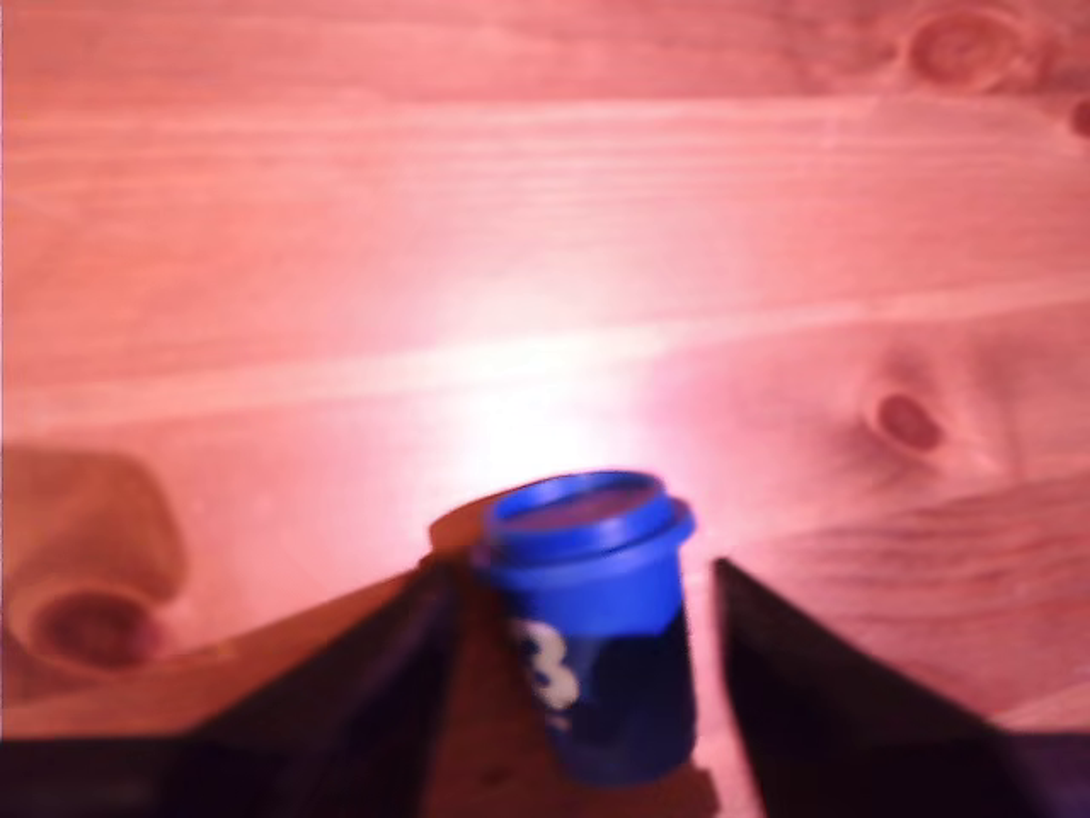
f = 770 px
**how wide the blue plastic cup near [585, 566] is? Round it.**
3 cm.

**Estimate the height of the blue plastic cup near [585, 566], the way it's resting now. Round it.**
3 cm.

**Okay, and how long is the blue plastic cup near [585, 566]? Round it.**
5 cm.

